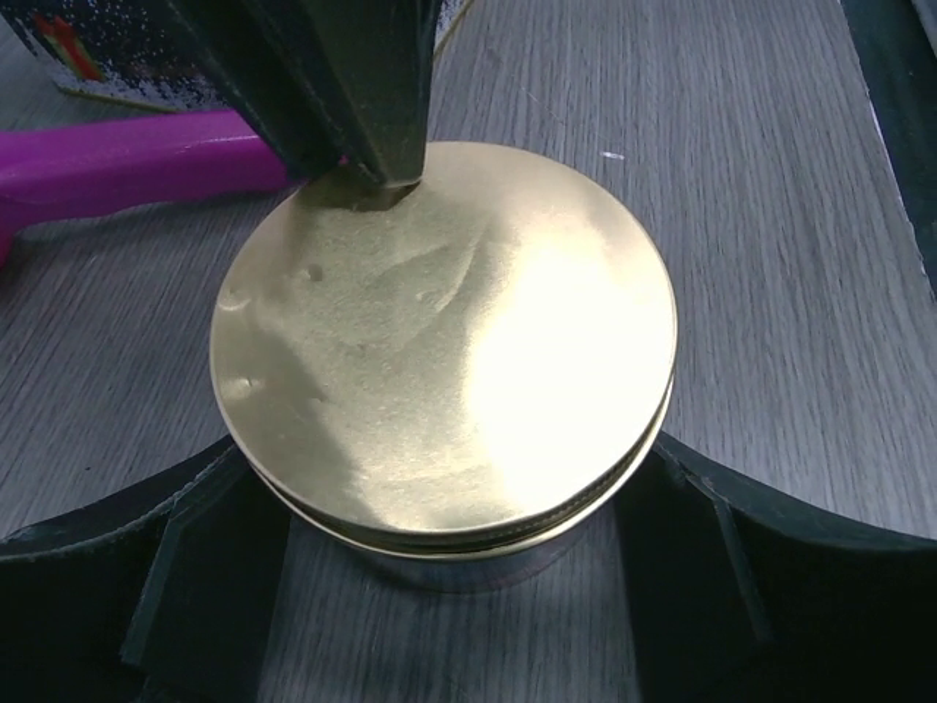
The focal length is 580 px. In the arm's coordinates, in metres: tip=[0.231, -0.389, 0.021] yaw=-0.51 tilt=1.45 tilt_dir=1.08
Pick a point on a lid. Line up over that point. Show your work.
Lid: at (444, 359)
Where the gripper would land: (456, 425)
Error right in the image: about 0.006 m (as if seen from straight overhead; perspective puts the point's pixel left of the landing spot)
Error up in the image: about -0.016 m (as if seen from straight overhead; perspective puts the point's pixel above the landing spot)
Image right, in the arm's axes = (cos(yaw), sin(yaw)) = (cos(-0.51), sin(-0.51)) = (0.873, -0.488)
Image up, in the arm's axes = (-sin(yaw), cos(yaw)) = (0.488, 0.873)
Move = error right * image right + error up * image up = 0.006 * (0.873, -0.488) + (-0.016) * (0.488, 0.873) = (-0.003, -0.017) m
New position = tip + move = (0.231, -0.389) + (-0.003, -0.017) = (0.228, -0.406) m
Distance to move = sqrt((-0.003)^2 + (-0.017)^2) = 0.017 m
Lined up before the move (within 0.02 m)? 0.017 < 0.02, so yes
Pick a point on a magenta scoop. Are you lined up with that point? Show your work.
Magenta scoop: at (95, 169)
Where the gripper would land: (456, 425)
Error right in the image: about -0.110 m
Error up in the image: about 0.080 m
Image right, in the arm's axes = (cos(yaw), sin(yaw)) = (cos(-0.51), sin(-0.51)) = (0.873, -0.488)
Image up, in the arm's axes = (-sin(yaw), cos(yaw)) = (0.488, 0.873)
Move = error right * image right + error up * image up = -0.110 * (0.873, -0.488) + 0.080 * (0.488, 0.873) = (-0.057, 0.124) m
New position = tip + move = (0.231, -0.389) + (-0.057, 0.124) = (0.174, -0.265) m
Distance to move = sqrt((-0.057)^2 + 0.124^2) = 0.136 m
Lined up (within 0.02 m)? 0.136 >= 0.02, so no
